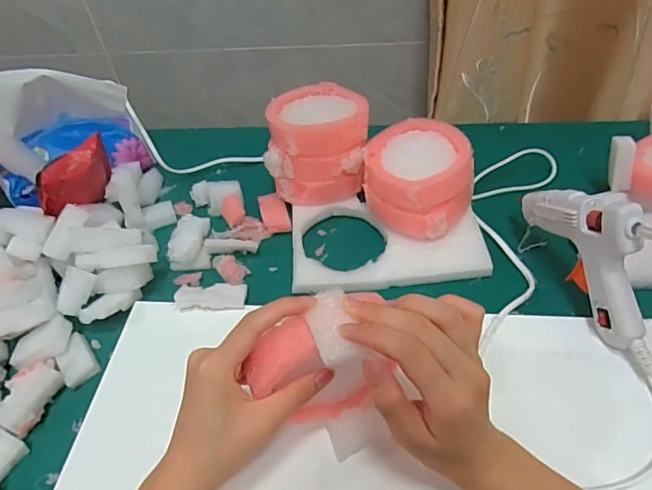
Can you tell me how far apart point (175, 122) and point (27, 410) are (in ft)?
1.763

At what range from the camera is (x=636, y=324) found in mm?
360

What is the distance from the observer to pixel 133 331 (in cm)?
43.1

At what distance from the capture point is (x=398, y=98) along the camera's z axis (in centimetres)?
72.1

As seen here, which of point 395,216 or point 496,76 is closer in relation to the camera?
point 395,216

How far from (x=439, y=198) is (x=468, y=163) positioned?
0.043 meters

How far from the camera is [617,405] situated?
35.5 centimetres

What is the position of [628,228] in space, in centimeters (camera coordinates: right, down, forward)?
(20.5, -1.1, 33.5)

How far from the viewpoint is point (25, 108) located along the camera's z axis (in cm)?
50.4

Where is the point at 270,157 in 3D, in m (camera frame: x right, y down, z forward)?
(-0.054, -0.086, 0.482)

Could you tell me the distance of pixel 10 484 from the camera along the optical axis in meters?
0.354

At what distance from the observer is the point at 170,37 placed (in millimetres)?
710

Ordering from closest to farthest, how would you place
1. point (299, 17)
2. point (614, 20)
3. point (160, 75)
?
point (614, 20) < point (299, 17) < point (160, 75)

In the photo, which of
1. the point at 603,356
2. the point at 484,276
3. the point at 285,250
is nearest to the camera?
the point at 603,356

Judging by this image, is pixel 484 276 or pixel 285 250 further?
pixel 285 250

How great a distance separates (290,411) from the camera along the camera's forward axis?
0.963ft

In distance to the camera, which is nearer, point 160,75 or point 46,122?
point 46,122

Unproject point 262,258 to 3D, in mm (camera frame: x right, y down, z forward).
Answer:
(-62, 13, 484)

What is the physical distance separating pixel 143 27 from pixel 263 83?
0.602ft

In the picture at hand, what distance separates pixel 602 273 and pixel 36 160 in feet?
1.783

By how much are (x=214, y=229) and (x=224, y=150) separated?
20.2 centimetres

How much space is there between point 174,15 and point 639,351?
2.223ft

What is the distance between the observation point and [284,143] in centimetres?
46.7
